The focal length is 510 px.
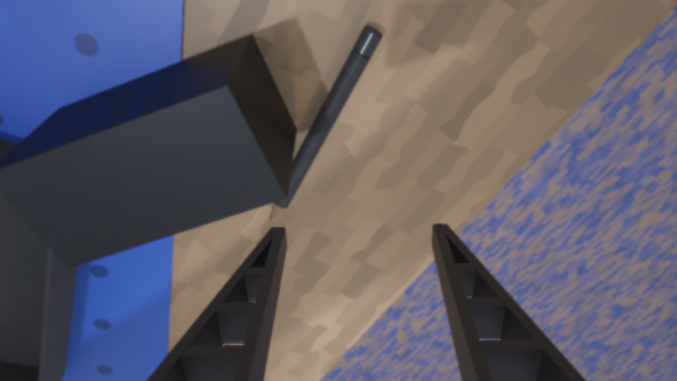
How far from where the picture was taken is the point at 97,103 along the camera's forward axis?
0.902 ft

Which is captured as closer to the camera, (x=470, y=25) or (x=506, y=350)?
(x=506, y=350)

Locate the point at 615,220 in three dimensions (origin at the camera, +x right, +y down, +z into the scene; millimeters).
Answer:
(750, 81, 1346)

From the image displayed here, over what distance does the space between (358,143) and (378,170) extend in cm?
2.4

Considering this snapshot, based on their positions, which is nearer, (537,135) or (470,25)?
(470,25)

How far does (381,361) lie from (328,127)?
4.875 ft

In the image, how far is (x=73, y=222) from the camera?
0.830 feet

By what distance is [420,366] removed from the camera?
1668 mm

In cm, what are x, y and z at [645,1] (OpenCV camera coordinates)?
(16.8, -10.3, 27.2)

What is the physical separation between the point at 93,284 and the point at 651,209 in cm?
139.1

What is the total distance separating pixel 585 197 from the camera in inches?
51.42

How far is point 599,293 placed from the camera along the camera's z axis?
4.901 feet

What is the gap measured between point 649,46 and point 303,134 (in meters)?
1.083

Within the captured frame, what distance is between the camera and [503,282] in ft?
4.809

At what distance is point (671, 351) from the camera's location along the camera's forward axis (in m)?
1.642

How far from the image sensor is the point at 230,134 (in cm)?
22.7
